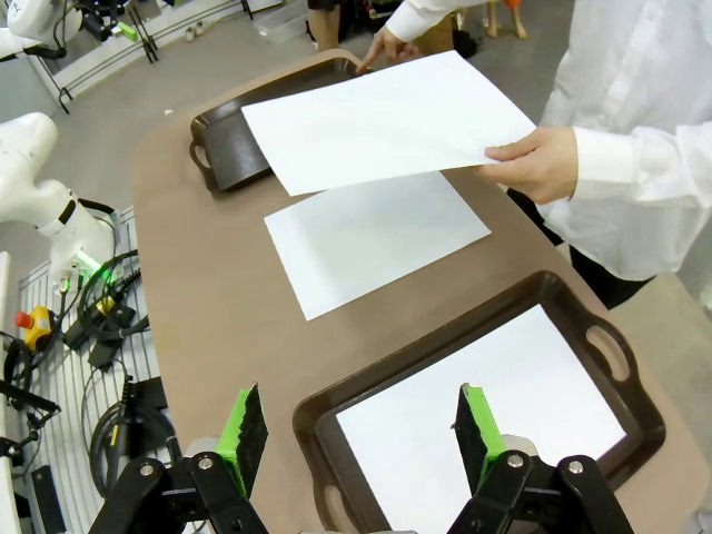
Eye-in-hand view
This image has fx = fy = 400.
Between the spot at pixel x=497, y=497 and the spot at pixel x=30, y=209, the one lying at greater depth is the spot at pixel x=30, y=209.
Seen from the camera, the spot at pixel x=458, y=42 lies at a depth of 226 cm.
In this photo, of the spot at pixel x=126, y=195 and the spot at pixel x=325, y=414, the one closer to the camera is the spot at pixel x=325, y=414.
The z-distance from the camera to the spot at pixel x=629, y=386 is 40 cm.
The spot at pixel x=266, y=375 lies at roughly 51 cm from the camera.
